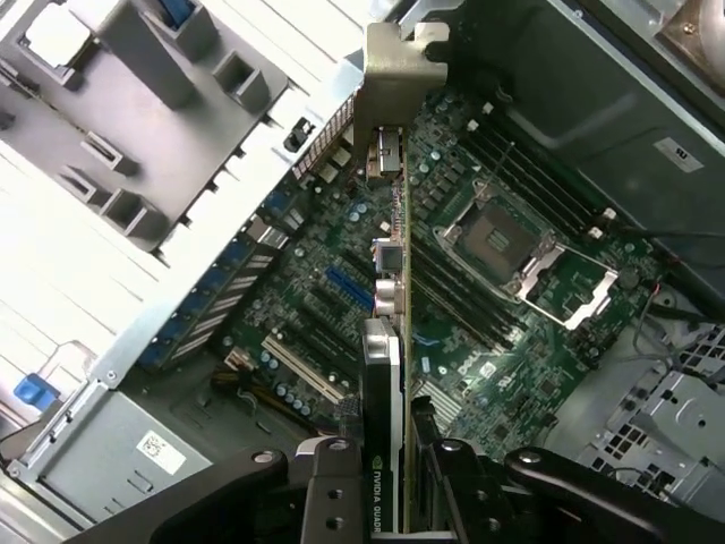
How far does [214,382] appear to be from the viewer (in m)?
0.330

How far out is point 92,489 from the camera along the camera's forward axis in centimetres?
24.7

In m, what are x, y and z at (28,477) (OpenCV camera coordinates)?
(-0.183, 0.110, 0.243)

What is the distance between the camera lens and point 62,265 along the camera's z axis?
40.9 centimetres

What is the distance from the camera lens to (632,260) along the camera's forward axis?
0.408 metres

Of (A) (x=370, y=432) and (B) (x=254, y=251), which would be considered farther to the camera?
(B) (x=254, y=251)

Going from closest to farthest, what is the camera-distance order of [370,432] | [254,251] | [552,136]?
[370,432]
[254,251]
[552,136]

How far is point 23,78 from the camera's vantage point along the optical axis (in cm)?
38.0

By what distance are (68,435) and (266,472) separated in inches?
8.30

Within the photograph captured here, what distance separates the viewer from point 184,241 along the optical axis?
0.411 meters

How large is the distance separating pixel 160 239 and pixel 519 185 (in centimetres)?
33.0

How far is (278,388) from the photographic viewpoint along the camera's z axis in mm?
391

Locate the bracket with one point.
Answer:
(400, 67)

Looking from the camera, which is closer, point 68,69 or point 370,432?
point 370,432

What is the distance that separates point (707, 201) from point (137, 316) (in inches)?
15.00

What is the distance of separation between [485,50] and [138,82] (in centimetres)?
30.5

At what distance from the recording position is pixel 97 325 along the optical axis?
409 mm

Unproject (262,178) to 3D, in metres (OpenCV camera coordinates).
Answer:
(-0.054, -0.054, 0.245)
